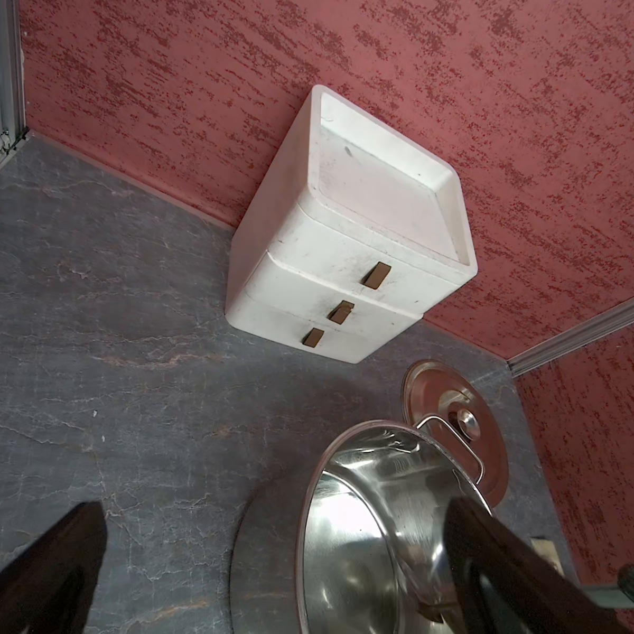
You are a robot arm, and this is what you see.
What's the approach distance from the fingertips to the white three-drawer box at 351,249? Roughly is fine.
around 35 cm
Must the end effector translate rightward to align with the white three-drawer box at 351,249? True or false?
true
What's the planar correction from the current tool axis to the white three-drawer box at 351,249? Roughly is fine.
9 cm right / 4 cm down
